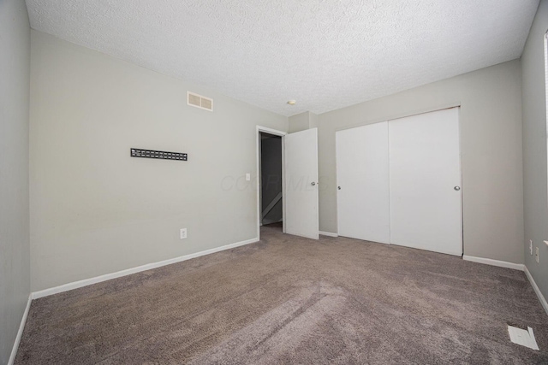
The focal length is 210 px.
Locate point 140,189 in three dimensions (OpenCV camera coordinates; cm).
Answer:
(-155, 8, 246)

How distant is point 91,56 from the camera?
217 cm

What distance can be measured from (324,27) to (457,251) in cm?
321

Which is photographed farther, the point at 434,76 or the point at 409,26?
the point at 434,76

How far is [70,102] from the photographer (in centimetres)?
204

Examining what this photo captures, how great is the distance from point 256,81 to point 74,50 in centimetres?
191

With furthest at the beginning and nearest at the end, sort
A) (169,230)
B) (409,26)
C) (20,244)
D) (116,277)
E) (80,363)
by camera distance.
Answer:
(169,230) > (116,277) > (409,26) > (20,244) > (80,363)

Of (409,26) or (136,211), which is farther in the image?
(136,211)

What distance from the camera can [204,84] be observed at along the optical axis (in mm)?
2979

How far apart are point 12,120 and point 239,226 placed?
2.67 meters

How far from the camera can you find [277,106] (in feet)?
12.6

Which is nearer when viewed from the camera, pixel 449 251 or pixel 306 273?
pixel 306 273

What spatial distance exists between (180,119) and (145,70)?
2.11ft

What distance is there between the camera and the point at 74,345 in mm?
1302

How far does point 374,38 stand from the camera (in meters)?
2.05

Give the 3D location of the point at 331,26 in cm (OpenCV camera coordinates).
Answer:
(52, -140, 189)

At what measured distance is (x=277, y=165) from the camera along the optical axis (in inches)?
229

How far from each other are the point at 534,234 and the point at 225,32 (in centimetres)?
345

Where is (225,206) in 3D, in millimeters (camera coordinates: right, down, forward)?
(-761, 377, 3318)

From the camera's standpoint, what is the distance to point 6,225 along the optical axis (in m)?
1.17

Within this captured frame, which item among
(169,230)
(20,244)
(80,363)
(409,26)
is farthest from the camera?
(169,230)

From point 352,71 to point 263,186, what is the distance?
13.4 feet

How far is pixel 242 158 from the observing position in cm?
356
